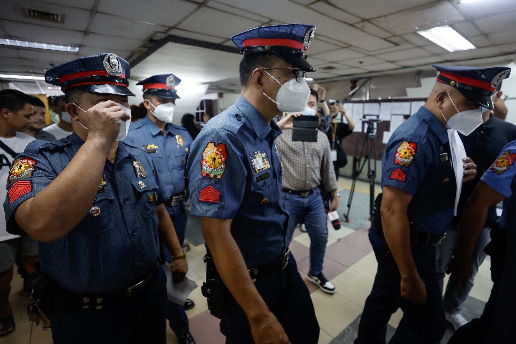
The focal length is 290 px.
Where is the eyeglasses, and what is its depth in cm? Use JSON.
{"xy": [298, 72], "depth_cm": 92.9}
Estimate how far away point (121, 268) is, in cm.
88.3
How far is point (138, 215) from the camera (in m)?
0.95
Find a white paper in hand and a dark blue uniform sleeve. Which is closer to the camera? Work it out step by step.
White paper in hand: pixel (179, 287), depth ~ 115.5 cm
Dark blue uniform sleeve: pixel (26, 181), depth ~ 75.6 cm
Compare the depths: 75.6 < 115.5
Answer: dark blue uniform sleeve
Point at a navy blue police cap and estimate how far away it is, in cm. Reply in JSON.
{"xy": [92, 74], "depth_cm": 88.9}
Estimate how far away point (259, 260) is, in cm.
91.7
